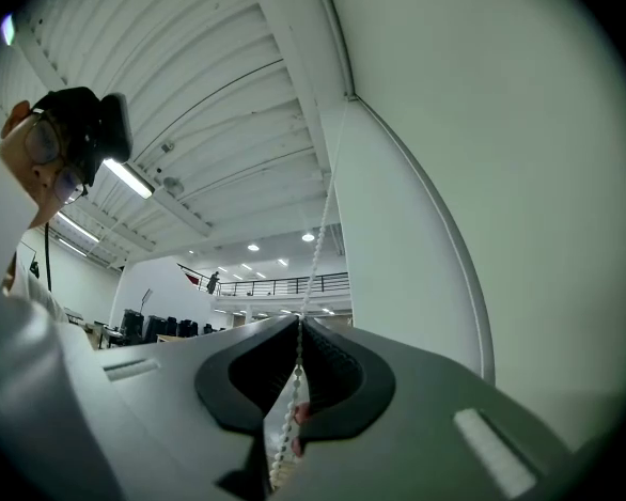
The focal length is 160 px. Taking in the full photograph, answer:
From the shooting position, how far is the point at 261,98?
792 mm

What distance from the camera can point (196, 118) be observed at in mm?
816

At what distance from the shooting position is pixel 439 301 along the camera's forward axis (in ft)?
0.66

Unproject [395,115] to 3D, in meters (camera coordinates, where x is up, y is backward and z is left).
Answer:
(0.345, -0.315, -0.221)

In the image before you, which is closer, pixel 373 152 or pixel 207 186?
pixel 373 152

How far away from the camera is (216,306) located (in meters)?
5.32

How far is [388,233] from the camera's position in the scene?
27.1cm

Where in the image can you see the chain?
[315,253]

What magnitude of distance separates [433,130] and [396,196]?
0.14 meters

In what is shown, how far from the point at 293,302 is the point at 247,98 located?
5.82 metres

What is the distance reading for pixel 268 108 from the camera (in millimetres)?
861

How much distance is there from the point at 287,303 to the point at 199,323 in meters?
3.25

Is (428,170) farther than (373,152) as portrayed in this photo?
No

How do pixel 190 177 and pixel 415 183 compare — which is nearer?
pixel 415 183

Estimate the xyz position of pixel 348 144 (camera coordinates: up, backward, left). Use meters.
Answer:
(0.314, -0.421, -0.110)

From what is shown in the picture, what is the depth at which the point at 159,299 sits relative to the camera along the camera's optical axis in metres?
3.41

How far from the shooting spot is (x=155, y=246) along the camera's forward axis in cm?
240.1

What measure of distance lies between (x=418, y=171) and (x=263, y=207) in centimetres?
176.3
